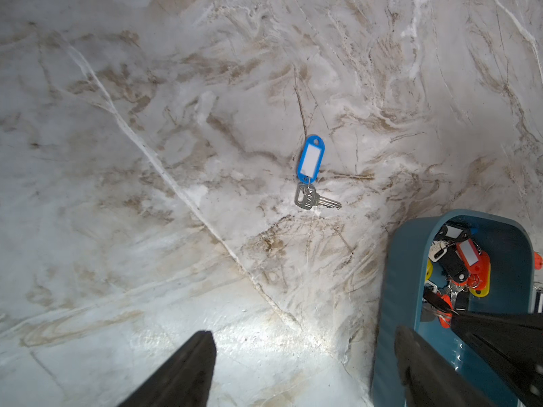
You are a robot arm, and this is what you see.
The blue-tagged key at pixel 314,146 sideways from the fingers: how far, in centimetres?
right: 0.9

Operator here: in the gripper camera, should I jog up or down to aim at the blue-tagged key at pixel 314,146?
up

How much approach distance remains between the fingertips and the blue-tagged key at pixel 314,146, in centimetres?
17.3

